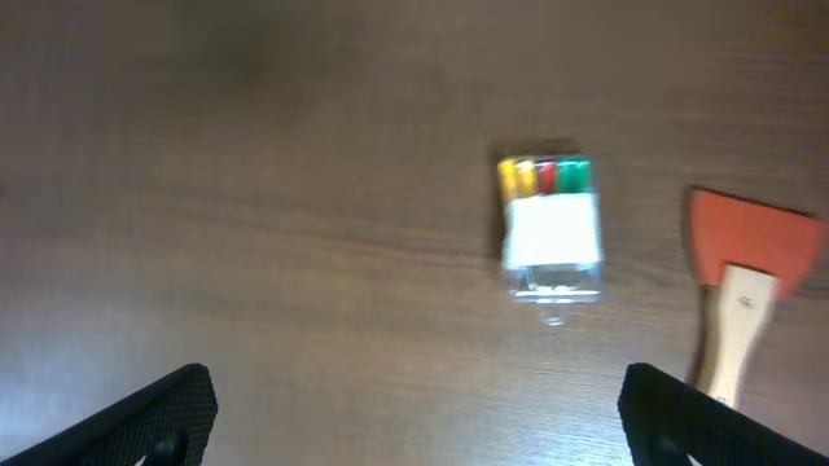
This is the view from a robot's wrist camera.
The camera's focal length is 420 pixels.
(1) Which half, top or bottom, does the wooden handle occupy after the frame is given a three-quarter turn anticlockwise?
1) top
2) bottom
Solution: 2)
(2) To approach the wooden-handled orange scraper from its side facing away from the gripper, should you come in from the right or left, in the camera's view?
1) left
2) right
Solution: 2)
